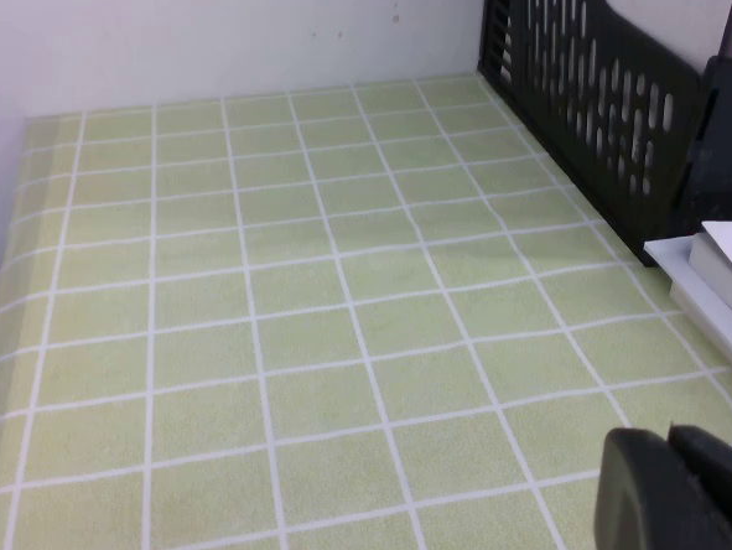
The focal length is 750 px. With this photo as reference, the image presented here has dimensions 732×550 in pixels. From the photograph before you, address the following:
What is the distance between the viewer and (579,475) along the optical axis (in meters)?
0.298

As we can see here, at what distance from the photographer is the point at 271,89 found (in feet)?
1.912

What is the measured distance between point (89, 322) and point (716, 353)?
299 millimetres

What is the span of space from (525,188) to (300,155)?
0.149 meters

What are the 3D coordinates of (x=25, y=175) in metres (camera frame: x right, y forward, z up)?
(-0.217, 0.489, 0.064)

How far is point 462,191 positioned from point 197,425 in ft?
0.752

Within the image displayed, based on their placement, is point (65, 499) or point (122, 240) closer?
point (65, 499)

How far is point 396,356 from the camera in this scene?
0.352 meters

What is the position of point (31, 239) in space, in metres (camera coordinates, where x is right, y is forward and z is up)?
(-0.188, 0.429, 0.020)

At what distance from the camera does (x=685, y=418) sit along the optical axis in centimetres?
32.2

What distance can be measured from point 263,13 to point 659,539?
526 mm

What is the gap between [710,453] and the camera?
0.101 metres

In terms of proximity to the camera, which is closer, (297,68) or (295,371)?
(295,371)

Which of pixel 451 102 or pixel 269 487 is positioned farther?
pixel 451 102

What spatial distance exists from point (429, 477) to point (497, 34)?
37.7 cm

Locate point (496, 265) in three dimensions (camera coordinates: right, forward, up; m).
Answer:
(0.070, 0.407, 0.005)

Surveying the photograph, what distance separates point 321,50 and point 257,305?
26.8 cm

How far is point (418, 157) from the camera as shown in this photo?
501 millimetres

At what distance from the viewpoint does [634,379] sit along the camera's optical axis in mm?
340

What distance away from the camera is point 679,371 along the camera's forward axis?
34.4 cm

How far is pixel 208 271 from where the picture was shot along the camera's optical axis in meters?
0.403

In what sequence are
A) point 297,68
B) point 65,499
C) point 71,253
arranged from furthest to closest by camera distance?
point 297,68, point 71,253, point 65,499

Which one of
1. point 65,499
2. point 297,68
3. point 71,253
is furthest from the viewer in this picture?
point 297,68
